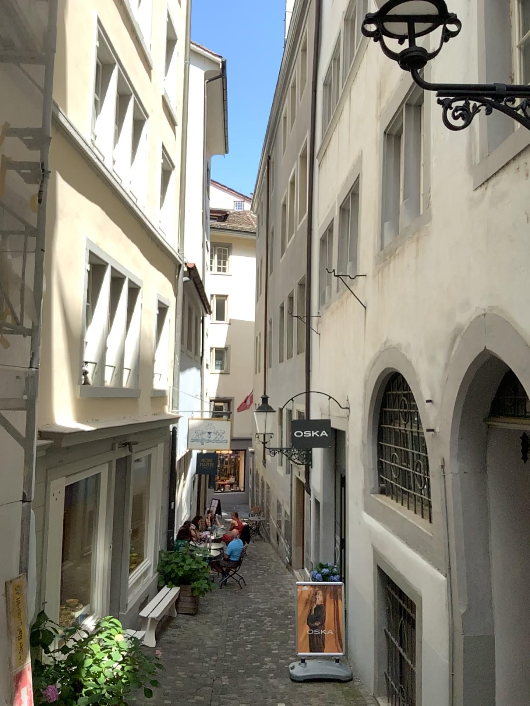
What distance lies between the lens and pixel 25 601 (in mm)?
3205

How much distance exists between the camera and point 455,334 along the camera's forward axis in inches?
172

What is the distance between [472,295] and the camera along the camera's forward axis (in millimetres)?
4121

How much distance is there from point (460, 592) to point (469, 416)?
4.46 ft

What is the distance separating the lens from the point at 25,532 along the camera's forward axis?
10.5 ft

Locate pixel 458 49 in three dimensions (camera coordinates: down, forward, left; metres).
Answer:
(-2.30, 4.51, -1.46)

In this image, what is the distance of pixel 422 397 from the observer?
4941mm

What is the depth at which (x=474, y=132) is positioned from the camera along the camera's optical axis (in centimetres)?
410

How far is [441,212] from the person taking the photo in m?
4.70

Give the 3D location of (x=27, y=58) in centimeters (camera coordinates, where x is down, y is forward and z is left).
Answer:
(-154, 312, 126)

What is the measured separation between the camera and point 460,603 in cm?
452

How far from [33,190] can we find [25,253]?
0.32 metres

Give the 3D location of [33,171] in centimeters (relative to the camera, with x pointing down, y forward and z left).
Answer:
(-89, 291, 115)

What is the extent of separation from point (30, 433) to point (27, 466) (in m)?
0.18

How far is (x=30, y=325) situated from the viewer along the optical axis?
3.12m
